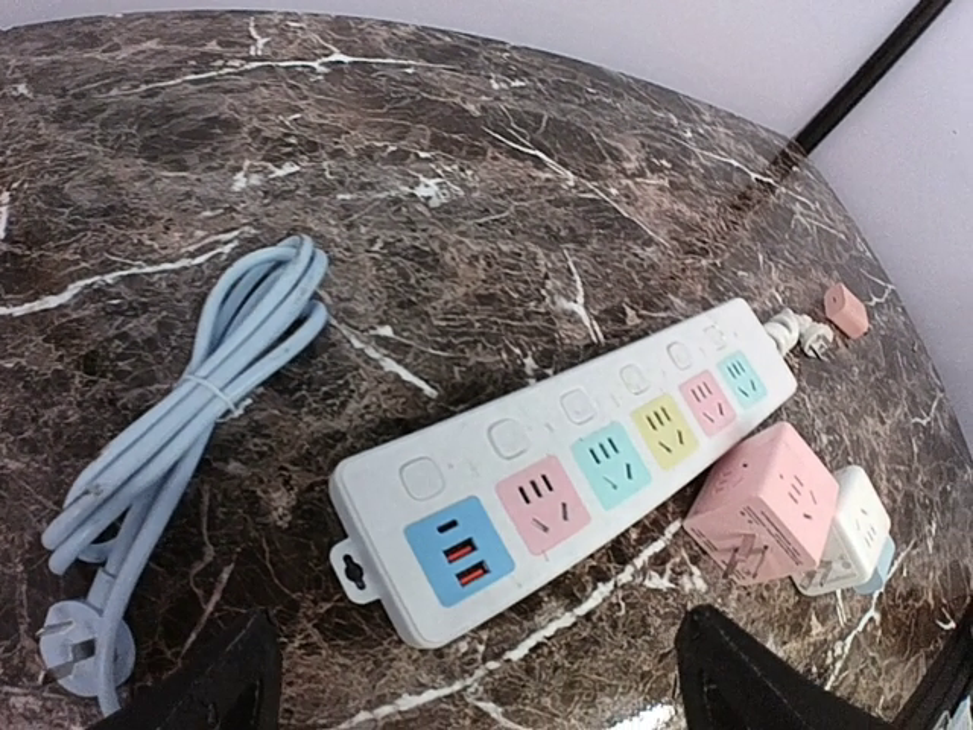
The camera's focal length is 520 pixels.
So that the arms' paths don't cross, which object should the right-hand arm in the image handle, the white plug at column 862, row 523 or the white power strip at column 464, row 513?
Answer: the white plug
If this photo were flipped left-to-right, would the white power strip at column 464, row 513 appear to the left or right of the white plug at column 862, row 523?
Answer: right
